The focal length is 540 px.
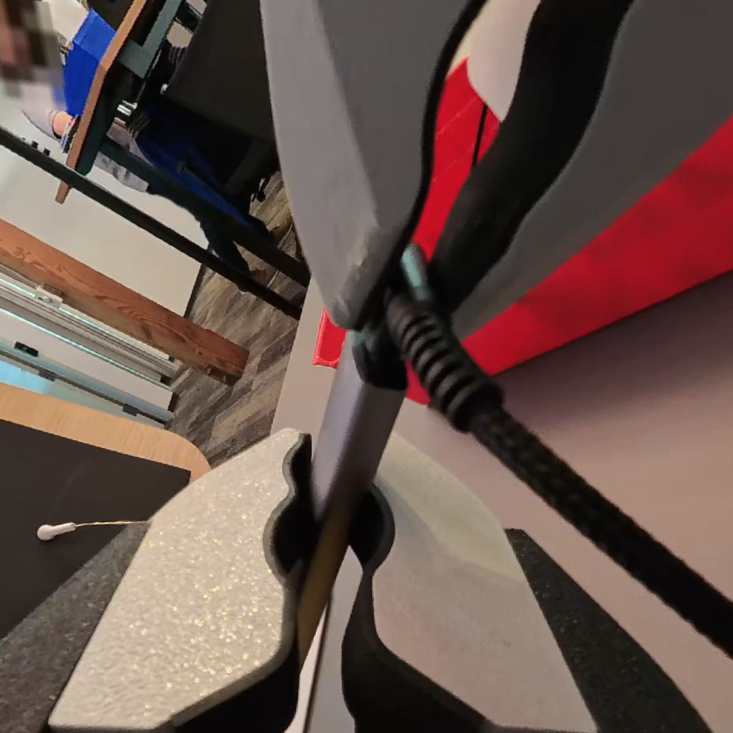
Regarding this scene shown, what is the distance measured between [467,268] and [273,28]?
3.5 centimetres

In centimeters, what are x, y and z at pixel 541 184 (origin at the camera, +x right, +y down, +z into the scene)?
(2.0, -2.0, 7.2)

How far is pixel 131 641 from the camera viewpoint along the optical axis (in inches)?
2.56

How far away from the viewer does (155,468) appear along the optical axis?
378mm

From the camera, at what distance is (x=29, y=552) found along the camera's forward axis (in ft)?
1.057

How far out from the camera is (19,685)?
0.189 ft

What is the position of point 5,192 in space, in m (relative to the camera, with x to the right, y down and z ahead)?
(-3.095, -1.407, 4.777)

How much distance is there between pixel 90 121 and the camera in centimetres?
223.1

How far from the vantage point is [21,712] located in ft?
0.178

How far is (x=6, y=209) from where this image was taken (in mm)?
4718

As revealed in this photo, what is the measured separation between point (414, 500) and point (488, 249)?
4.7 centimetres

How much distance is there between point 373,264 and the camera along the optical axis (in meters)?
0.074

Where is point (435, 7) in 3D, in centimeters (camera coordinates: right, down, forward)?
(0.6, -3.3, 6.1)

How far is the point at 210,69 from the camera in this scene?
52.38 inches
